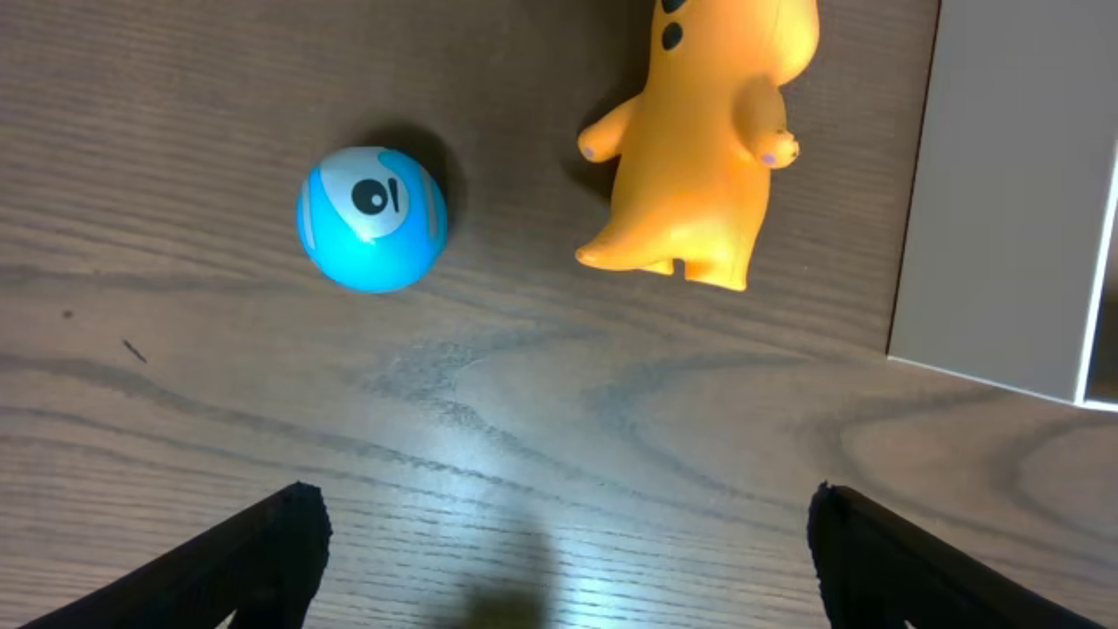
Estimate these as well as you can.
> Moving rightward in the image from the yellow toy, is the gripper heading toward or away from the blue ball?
away from
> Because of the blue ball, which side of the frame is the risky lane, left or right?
left
